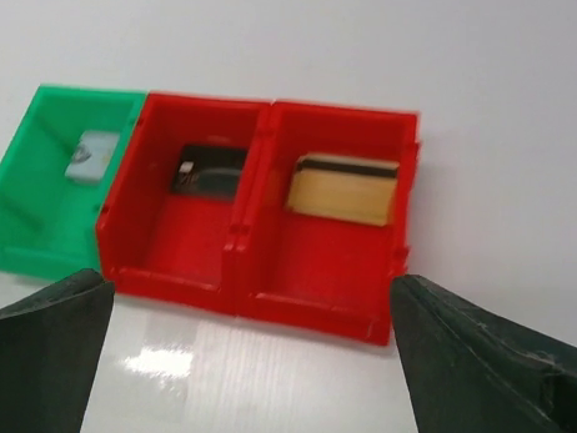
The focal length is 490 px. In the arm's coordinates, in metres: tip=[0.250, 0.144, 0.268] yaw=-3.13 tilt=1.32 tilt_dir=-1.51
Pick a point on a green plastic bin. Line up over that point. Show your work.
Green plastic bin: pixel (39, 214)
Going straight down, the gripper lands at: (318, 388)
Offset right in the image ≈ -0.264 m
Offset up in the image ≈ 0.167 m
Image right, in the arm's axes = (cos(yaw), sin(yaw)) = (cos(-3.13), sin(-3.13)) = (-1.000, -0.012)
Image up, in the arm's axes = (-sin(yaw), cos(yaw)) = (0.012, -1.000)
Move = offset right × image right + offset up × image up = -0.264 × (-1.000, -0.012) + 0.167 × (0.012, -1.000) = (0.266, -0.164) m
Target = tip + move = (0.250, 0.144) + (0.266, -0.164) = (0.516, -0.020) m
Distance to move = √(0.266² + (-0.164)²) = 0.312 m
Lined up before the move (within 0.02 m)? 0.312 ≥ 0.02, so no
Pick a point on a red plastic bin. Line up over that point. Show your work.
Red plastic bin: pixel (311, 272)
Going straight down, the gripper lands at: (318, 388)
Offset right in the image ≈ 0.000 m
Offset up in the image ≈ 0.095 m
Image right, in the arm's axes = (cos(yaw), sin(yaw)) = (cos(-3.13), sin(-3.13)) = (-1.000, -0.012)
Image up, in the arm's axes = (-sin(yaw), cos(yaw)) = (0.012, -1.000)
Move = offset right × image right + offset up × image up = 0.000 × (-1.000, -0.012) + 0.095 × (0.012, -1.000) = (0.001, -0.095) m
Target = tip + move = (0.250, 0.144) + (0.001, -0.095) = (0.251, 0.049) m
Distance to move = √(0.001² + (-0.095)²) = 0.095 m
Lined up before the move (within 0.02 m)? 0.095 ≥ 0.02, so no
